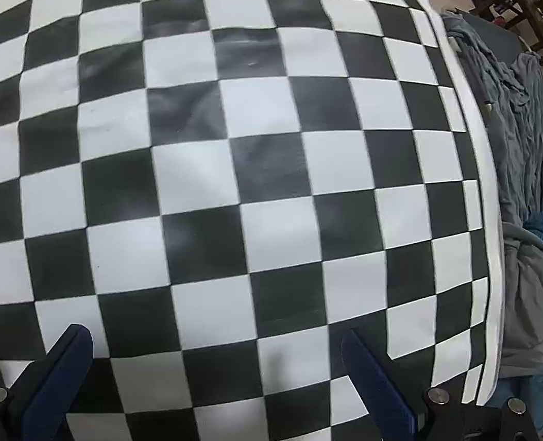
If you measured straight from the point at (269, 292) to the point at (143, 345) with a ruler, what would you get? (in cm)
7.9
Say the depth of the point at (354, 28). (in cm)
20.5
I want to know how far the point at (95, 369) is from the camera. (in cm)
15.4
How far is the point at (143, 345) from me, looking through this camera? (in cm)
16.2
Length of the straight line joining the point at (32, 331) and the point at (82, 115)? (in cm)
13.8
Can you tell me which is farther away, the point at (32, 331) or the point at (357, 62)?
point at (357, 62)
